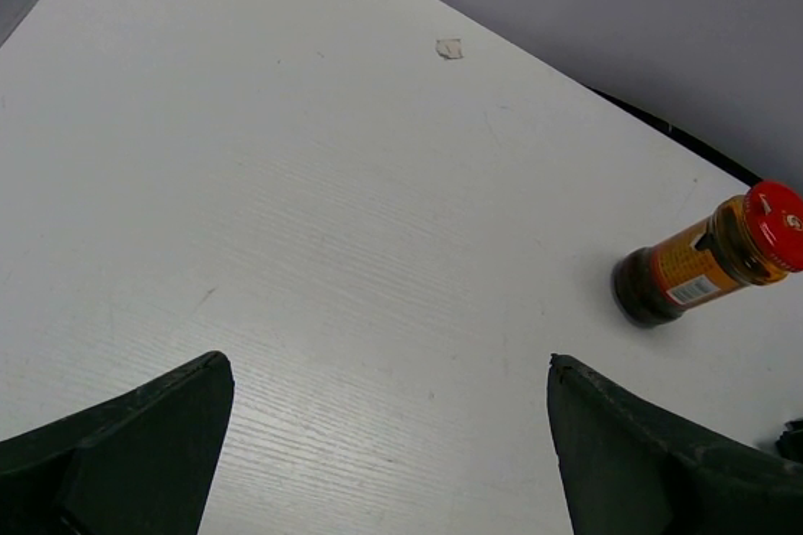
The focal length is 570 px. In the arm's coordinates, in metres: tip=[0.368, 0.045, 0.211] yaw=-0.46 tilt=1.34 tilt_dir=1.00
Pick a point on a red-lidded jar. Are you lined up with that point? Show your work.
Red-lidded jar: at (761, 238)
Spot straight below the gripper: (247, 467)
Gap right in the image ≈ 0.281 m
Gap up in the image ≈ 0.143 m
Image right, in the arm's axes = (cos(yaw), sin(yaw)) = (cos(-0.46), sin(-0.46)) = (0.896, -0.444)
Image up, in the arm's axes = (-sin(yaw), cos(yaw)) = (0.444, 0.896)
Move = gap right × image right + gap up × image up = 0.281 × (0.896, -0.444) + 0.143 × (0.444, 0.896) = (0.315, 0.003) m
Target = tip + move = (0.368, 0.045) + (0.315, 0.003) = (0.683, 0.048) m
Distance to move = √(0.315² + 0.003²) = 0.315 m
Lined up (within 0.02 m)? 0.315 ≥ 0.02, so no
